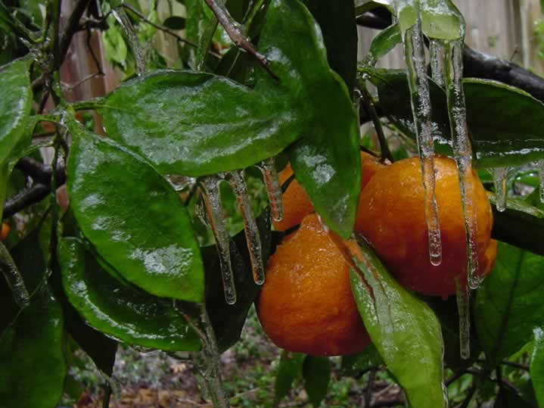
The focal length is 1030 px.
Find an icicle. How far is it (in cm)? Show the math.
Pixel: (422, 132)
Opposite edges: (418, 17), (438, 264)
Span in pixels = sqrt((438 - 418)**2 + (264 - 17)**2) = 248 px
Real span ~ 10.4 cm
Distance from the camera = focal length * real span / span in pixels = 1030 * 10.4 / 248 = 43.2 cm
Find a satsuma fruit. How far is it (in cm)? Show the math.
Pixel: (311, 296)
Opposite edges: (300, 223), (324, 355)
Span in pixels = sqrt((324 - 300)**2 + (355 - 223)**2) = 134 px
Real span ~ 6.3 cm
Distance from the camera = focal length * real span / span in pixels = 1030 * 6.3 / 134 = 48.4 cm
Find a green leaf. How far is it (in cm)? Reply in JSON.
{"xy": [483, 119], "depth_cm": 46.4}
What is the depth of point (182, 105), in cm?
41.0
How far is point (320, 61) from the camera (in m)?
0.389
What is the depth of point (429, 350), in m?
0.415
